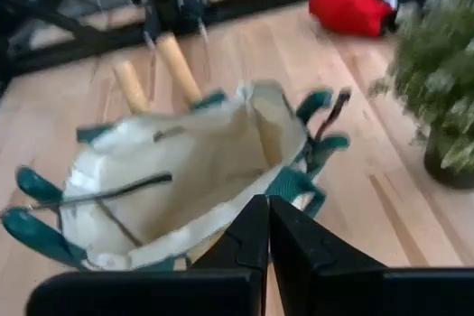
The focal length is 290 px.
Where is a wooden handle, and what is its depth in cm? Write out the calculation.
Position in the image: (167, 43)
Edges: (162, 35), (193, 101)
Size in the image = √((193 - 162)² + (101 - 35)²) = 73 px
True size ≈ 6.0 cm
Depth = focal length · true size / size in the image = 290 · 6.0 / 73 = 23.8 cm
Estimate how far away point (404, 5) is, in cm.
46.0
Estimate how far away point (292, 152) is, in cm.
20.8
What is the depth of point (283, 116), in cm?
22.8
